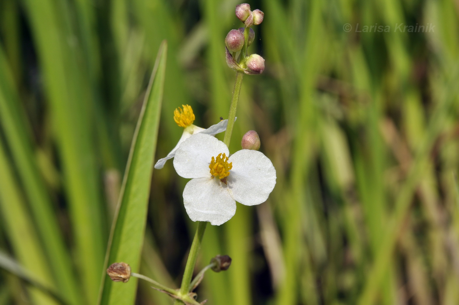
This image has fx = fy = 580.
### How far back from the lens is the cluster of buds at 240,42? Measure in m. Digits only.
0.149

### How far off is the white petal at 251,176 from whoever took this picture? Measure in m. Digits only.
0.155

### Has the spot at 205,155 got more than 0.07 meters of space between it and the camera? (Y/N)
Y.

